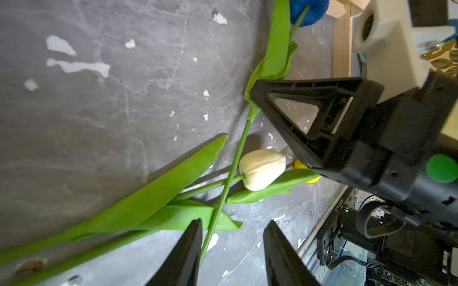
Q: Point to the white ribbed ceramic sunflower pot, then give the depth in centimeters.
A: I don't see the white ribbed ceramic sunflower pot anywhere in the frame.
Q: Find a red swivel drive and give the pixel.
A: I can't spot any red swivel drive.
